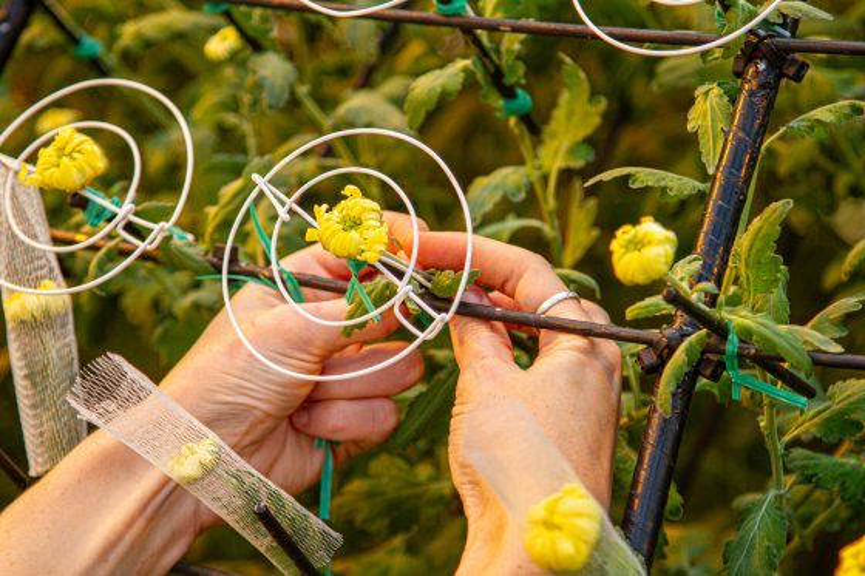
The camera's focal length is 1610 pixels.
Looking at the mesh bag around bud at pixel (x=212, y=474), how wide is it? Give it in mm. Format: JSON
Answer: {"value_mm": 28}
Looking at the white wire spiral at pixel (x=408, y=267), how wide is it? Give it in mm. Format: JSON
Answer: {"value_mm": 119}
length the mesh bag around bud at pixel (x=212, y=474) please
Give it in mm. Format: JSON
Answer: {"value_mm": 148}
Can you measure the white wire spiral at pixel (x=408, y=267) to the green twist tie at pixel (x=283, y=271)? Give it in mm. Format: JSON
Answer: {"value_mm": 85}
